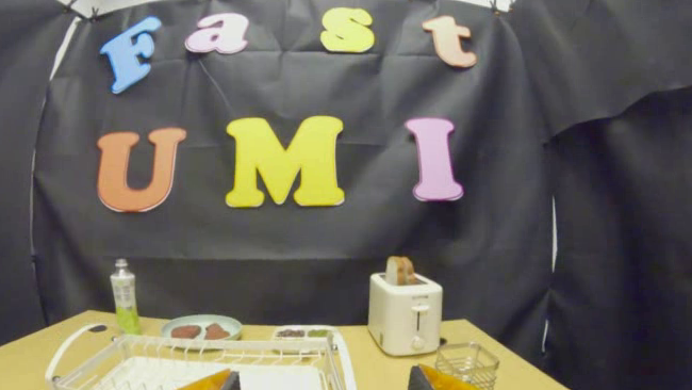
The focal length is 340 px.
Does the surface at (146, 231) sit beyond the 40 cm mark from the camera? Yes.
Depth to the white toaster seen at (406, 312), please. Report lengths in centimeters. 62.7 cm.
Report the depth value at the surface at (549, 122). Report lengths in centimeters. 102.5 cm.
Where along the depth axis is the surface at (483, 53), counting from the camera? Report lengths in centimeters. 113.8 cm.
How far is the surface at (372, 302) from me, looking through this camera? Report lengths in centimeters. 78.1 cm.
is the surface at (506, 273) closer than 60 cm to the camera No.
